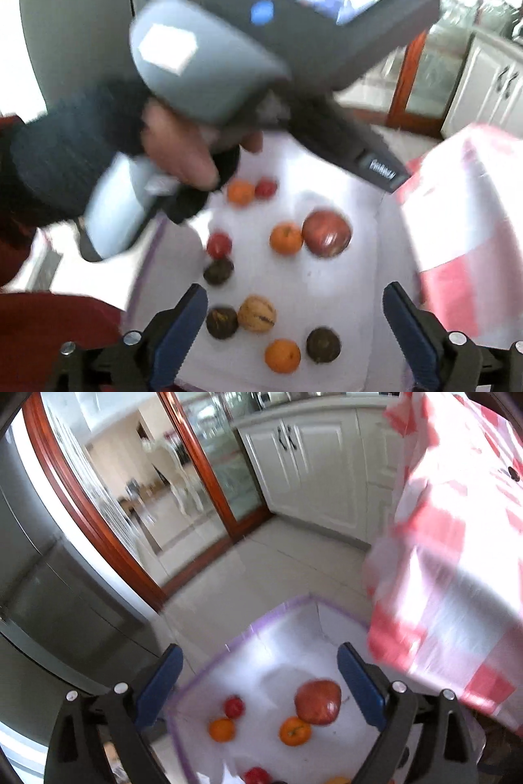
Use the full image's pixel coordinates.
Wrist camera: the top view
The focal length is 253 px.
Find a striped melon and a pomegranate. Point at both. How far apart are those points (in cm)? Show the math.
Striped melon: at (256, 313), depth: about 28.7 cm
Pomegranate: at (326, 233), depth: about 32.1 cm
Gap in the image plane: about 12.9 cm
Depth gap = 32.1 - 28.7 = 3.4 cm
Total distance = sqrt(gap in the image plane^2 + depth gap^2) = sqrt(12.9^2 + 3.4^2) = 13.3 cm
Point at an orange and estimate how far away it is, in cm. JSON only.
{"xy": [282, 355], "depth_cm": 26.0}
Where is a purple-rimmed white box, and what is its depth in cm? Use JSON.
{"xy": [376, 202], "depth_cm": 36.9}
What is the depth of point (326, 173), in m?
0.40
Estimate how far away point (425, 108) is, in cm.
136.5
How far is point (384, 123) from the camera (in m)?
1.46
